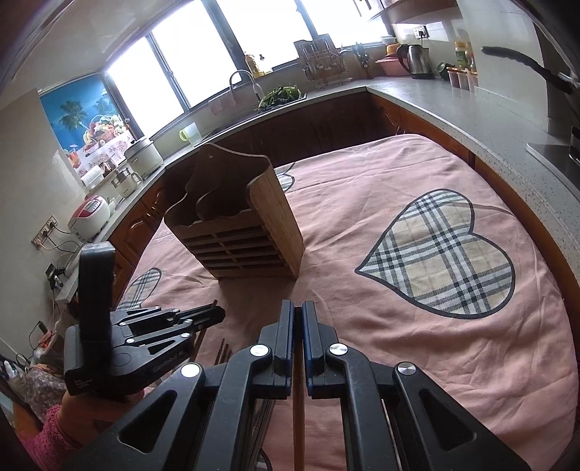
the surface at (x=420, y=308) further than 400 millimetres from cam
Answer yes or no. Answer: No
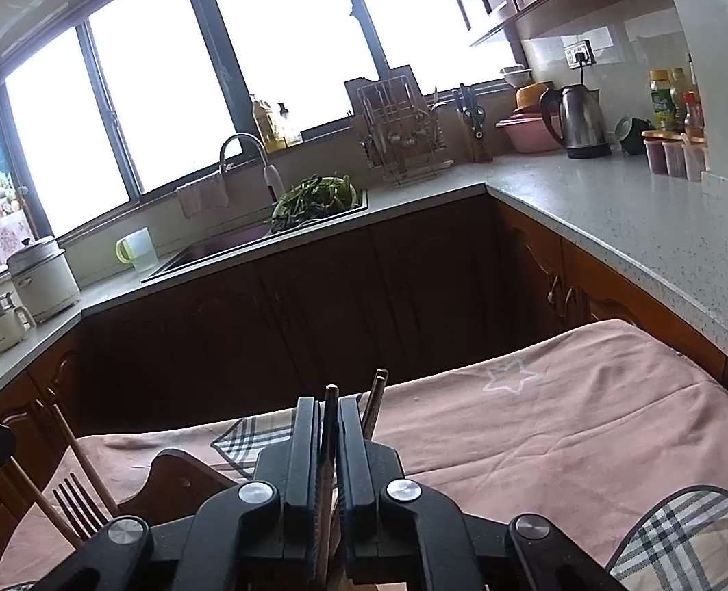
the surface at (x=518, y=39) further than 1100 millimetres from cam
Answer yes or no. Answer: Yes
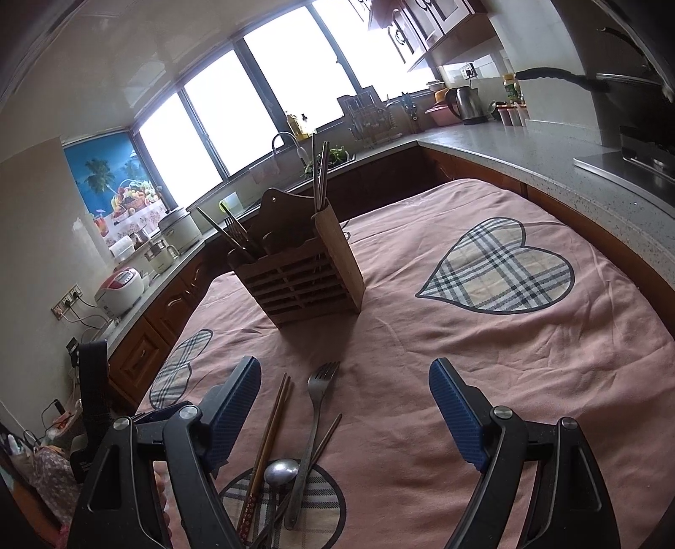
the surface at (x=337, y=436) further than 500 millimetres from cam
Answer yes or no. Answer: No
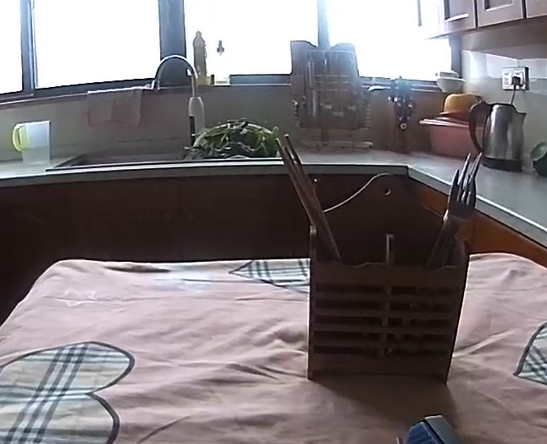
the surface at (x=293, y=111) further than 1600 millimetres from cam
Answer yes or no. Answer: Yes
